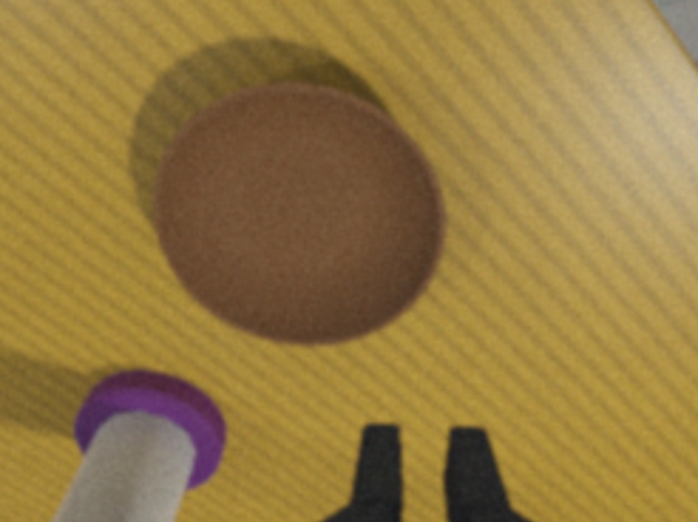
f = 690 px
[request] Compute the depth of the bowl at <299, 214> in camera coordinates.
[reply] approx. 34.0 centimetres
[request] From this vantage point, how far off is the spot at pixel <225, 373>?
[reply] approx. 40.1 centimetres
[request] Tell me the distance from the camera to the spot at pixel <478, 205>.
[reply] approx. 33.6 centimetres
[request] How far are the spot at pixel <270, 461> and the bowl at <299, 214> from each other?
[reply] approx. 18.2 centimetres
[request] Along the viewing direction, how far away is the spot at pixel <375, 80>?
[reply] approx. 30.9 centimetres
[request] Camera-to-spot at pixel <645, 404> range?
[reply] approx. 39.2 centimetres
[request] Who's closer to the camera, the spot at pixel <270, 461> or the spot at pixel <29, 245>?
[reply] the spot at pixel <29, 245>
